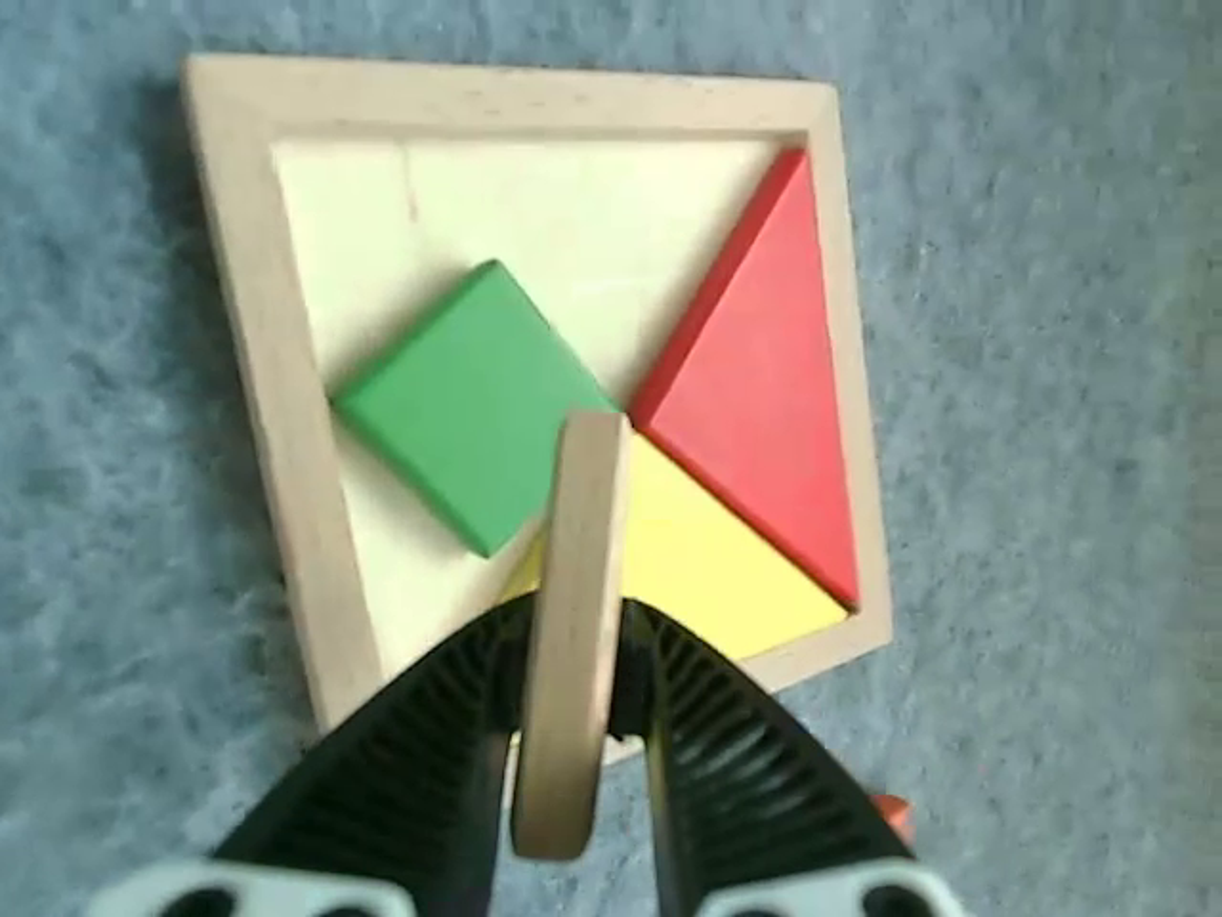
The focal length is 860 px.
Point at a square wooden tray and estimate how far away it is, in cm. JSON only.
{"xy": [231, 287], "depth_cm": 12.1}
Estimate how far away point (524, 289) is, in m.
0.14
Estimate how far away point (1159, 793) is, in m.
0.31
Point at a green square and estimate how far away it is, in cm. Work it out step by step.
Pixel: (468, 405)
Opposite edges: (405, 480), (566, 340)
Size in the image = √((566 - 405)² + (480 - 340)²) = 213 px
Physical size ≈ 3.6 cm
Depth = focal length × physical size / size in the image = 860 × 3.6 / 213 = 14.5 cm
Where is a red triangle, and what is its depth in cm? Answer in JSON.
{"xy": [764, 409], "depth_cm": 17.6}
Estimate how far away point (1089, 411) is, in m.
0.26
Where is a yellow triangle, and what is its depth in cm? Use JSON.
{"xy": [716, 554], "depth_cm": 17.1}
